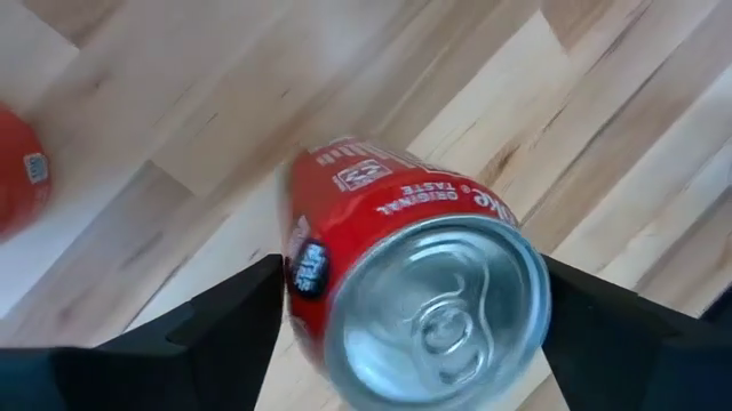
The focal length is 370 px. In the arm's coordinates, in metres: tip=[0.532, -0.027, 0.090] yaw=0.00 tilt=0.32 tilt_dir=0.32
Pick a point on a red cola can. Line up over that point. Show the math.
Red cola can: pixel (418, 277)
Where the gripper would land: (403, 272)
Gap right in the image ≈ -0.007 m, ignoring height (the point only appears right of the landing spot because of the viewpoint)
Gap up in the image ≈ 0.010 m
Image right, in the arm's axes = (cos(yaw), sin(yaw)) = (cos(0.00), sin(0.00)) = (1.000, 0.000)
Image up, in the arm's axes = (-sin(yaw), cos(yaw)) = (0.000, 1.000)
Move = gap right · image right + gap up · image up = -0.007 · (1.000, 0.000) + 0.010 · (0.000, 1.000) = (-0.007, 0.010) m
New position = tip + move = (0.532, -0.027) + (-0.007, 0.010) = (0.525, -0.017) m
Distance to move = √((-0.007)² + 0.010²) = 0.012 m
Already lined up (within 0.02 m)? 0.012 < 0.02, so yes
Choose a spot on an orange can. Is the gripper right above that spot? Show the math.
Orange can: pixel (24, 160)
Where the gripper would land: (403, 272)
Gap right in the image ≈ -0.121 m
Gap up in the image ≈ 0.030 m
Image right, in the arm's axes = (cos(yaw), sin(yaw)) = (cos(0.00), sin(0.00)) = (1.000, 0.000)
Image up, in the arm's axes = (-sin(yaw), cos(yaw)) = (0.000, 1.000)
Move = gap right · image right + gap up · image up = -0.121 · (1.000, 0.000) + 0.030 · (0.000, 1.000) = (-0.121, 0.030) m
New position = tip + move = (0.532, -0.027) + (-0.121, 0.030) = (0.411, 0.003) m
Distance to move = √((-0.121)² + 0.030²) = 0.125 m
Lined up (within 0.02 m)? 0.125 ≥ 0.02, so no
